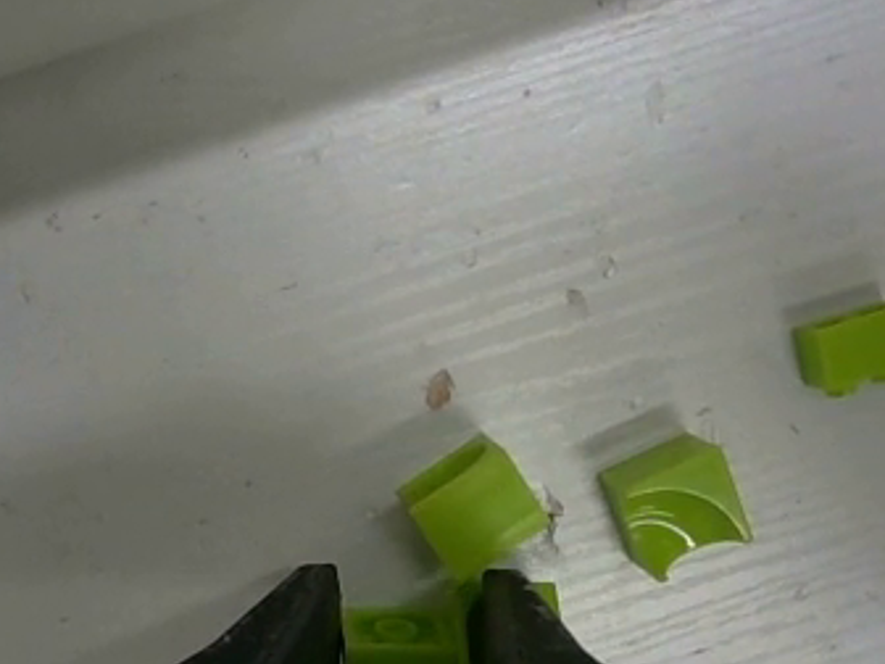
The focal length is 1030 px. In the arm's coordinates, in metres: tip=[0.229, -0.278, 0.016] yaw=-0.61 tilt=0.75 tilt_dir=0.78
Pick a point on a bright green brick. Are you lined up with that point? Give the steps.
Bright green brick: at (859, 346)
Spot straight below the gripper: (417, 575)
Offset right in the image ≈ 0.068 m
Offset up in the image ≈ 0.034 m
Image right, in the arm's axes = (cos(yaw), sin(yaw)) = (cos(-0.61), sin(-0.61)) = (0.820, -0.573)
Image up, in the arm's axes = (-sin(yaw), cos(yaw)) = (0.573, 0.820)
Move = offset right * image right + offset up * image up = 0.068 * (0.820, -0.573) + 0.034 * (0.573, 0.820) = (0.075, -0.011) m
New position = tip + move = (0.229, -0.278) + (0.075, -0.011) = (0.304, -0.289) m
Distance to move = sqrt(0.075^2 + (-0.011)^2) = 0.076 m
Lined up (within 0.02 m)? 0.076 >= 0.02, so no
